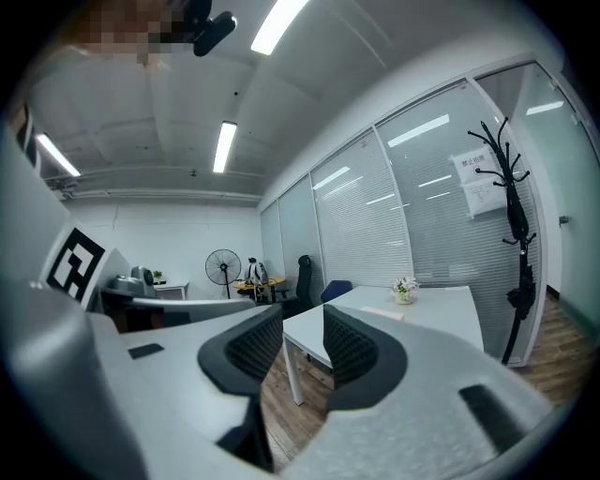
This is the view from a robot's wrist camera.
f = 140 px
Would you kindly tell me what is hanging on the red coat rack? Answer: The coat rack is actually black.
Is the table located at column 422, row 309 nearer to the point the photo was taken from than the spot at pixel column 302, row 227? Format: JSON Answer: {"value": true}
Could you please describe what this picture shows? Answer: It is a wide-angle view of an office with white desks, glass partitions along one side, ceiling lights and a wooden-looking floor, with dark gripper fingers in the foreground.
Need the farther of the spot at pixel column 413, row 183 and the spot at pixel column 305, row 206 from the camera. Format: JSON Answer: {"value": "spot at pixel column 305, row 206"}
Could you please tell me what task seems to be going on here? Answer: Unclear; the gripper appears empty.
How far are the table located at column 422, row 309 and the spot at pixel column 265, row 236 from each other, in m? Format: JSON Answer: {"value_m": 3.28}
